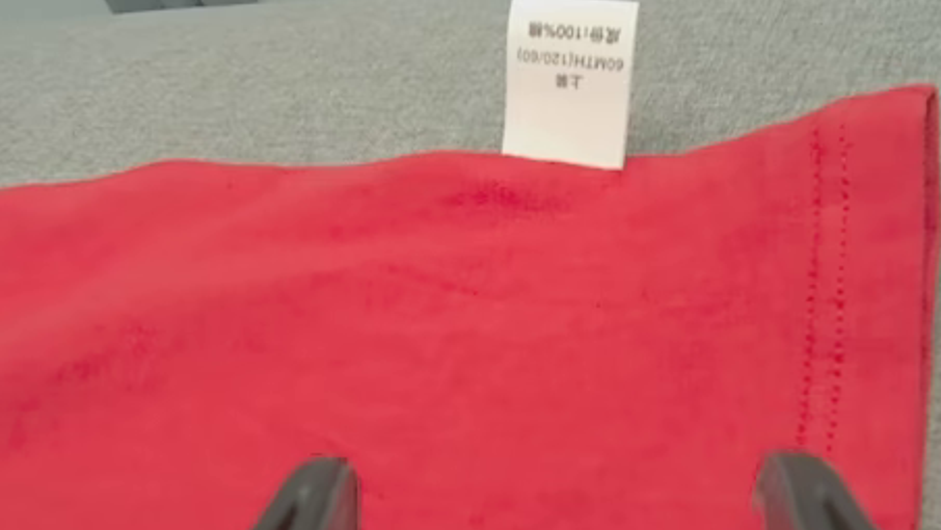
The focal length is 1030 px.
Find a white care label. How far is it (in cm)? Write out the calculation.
Pixel: (566, 30)
Edges: (507, 76), (631, 85)
Size in pixels = √((631 - 507)² + (85 - 76)²) = 124 px
True size ≈ 2.4 cm
Depth = focal length × true size / size in pixels = 1030 × 2.4 / 124 = 19.9 cm
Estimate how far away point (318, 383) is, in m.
0.18
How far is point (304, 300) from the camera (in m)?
0.19
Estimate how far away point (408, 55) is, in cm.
25.9
